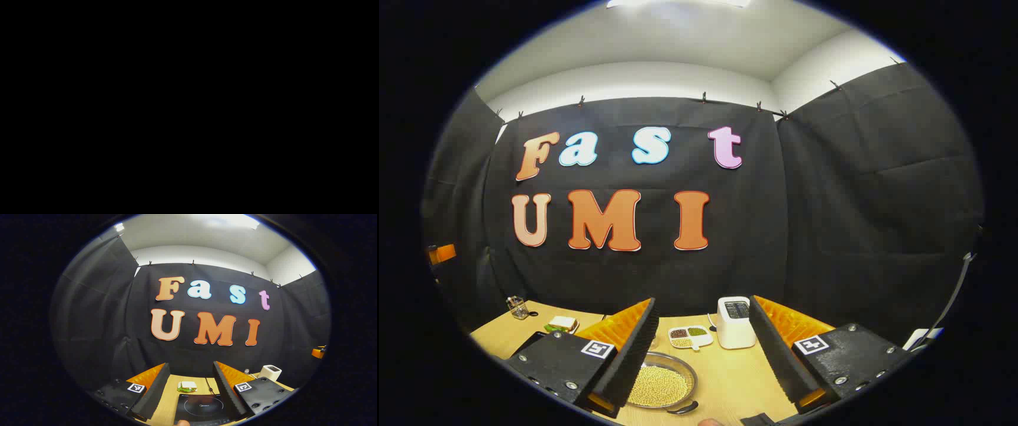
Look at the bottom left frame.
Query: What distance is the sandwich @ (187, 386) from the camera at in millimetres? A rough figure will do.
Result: 498 millimetres
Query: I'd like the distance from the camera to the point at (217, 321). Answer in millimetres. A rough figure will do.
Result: 781 millimetres
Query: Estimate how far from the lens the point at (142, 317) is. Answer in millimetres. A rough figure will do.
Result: 839 millimetres
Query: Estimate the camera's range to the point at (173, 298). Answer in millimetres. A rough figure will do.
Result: 830 millimetres
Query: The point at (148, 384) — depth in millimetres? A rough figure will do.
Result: 70 millimetres
